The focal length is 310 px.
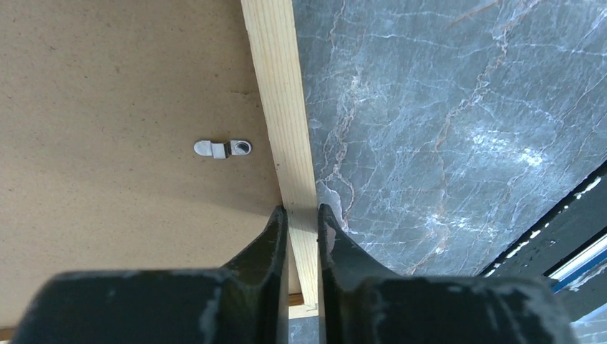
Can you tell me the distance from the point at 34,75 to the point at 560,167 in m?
0.237

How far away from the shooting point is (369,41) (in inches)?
4.56

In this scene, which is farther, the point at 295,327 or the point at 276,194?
the point at 295,327

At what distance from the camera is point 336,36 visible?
4.49 inches

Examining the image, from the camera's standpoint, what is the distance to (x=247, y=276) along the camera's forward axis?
0.232 ft

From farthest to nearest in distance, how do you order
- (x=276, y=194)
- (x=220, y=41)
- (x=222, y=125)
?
(x=276, y=194) → (x=222, y=125) → (x=220, y=41)

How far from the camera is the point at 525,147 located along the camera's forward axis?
0.150 meters

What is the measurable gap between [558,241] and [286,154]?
18.8cm

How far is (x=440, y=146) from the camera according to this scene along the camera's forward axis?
0.481ft

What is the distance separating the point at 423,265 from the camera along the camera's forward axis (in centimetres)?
20.2

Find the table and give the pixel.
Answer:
[444,122]

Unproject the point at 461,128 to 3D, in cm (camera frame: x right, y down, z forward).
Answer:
(7.0, -2.0, 14.1)

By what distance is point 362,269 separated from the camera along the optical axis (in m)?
0.076

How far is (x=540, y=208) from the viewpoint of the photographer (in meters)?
0.177

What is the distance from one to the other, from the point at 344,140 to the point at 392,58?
0.040 metres

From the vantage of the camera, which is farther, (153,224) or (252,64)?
(153,224)

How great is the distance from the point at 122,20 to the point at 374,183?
0.407 feet

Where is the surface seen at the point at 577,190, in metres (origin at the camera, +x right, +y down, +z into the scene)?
(0.149, 0.010, 0.170)
